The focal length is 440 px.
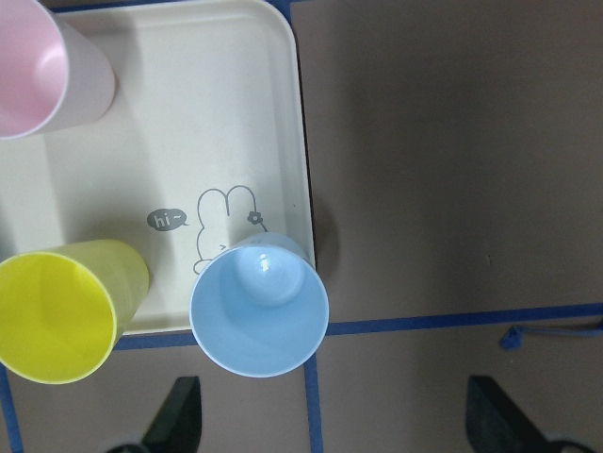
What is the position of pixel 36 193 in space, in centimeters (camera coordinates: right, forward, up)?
(-19.0, 31.0, 2.4)

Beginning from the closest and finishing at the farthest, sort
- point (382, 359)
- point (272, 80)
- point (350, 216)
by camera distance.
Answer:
point (272, 80) → point (350, 216) → point (382, 359)

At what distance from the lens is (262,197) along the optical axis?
313 mm

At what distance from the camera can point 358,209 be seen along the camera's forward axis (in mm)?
316

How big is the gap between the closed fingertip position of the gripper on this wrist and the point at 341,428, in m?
0.217

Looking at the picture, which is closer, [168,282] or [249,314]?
[249,314]

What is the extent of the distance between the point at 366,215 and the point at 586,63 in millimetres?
181

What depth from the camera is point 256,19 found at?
28.8 cm

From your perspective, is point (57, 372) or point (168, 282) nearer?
point (57, 372)

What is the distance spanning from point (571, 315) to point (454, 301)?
3.58 inches

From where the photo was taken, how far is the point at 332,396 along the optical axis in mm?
345

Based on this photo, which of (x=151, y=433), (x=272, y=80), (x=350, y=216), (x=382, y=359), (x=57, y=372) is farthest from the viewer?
(x=382, y=359)

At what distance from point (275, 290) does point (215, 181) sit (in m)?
0.091

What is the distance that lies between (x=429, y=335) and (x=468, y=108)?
169mm

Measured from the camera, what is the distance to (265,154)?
30.7 centimetres

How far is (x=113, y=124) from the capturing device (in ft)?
0.992

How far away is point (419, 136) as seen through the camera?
1.004ft

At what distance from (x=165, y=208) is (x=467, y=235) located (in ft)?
0.723

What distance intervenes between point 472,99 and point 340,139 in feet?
0.310

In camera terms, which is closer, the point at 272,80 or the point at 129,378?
the point at 272,80

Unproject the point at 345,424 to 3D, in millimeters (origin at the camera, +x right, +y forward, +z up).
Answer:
(33, 349, -156)

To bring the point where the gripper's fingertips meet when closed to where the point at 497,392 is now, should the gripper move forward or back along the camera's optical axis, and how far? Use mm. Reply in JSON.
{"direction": "back", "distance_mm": 29}

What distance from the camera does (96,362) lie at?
0.248 metres

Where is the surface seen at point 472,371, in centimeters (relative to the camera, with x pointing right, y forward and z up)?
(13.2, 34.1, -11.1)

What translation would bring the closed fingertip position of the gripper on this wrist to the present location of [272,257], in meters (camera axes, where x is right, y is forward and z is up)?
(-0.035, 0.161, 0.036)

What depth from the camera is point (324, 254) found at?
323mm

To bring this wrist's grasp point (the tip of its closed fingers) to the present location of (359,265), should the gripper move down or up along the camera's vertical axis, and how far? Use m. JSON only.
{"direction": "up", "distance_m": 0.030}
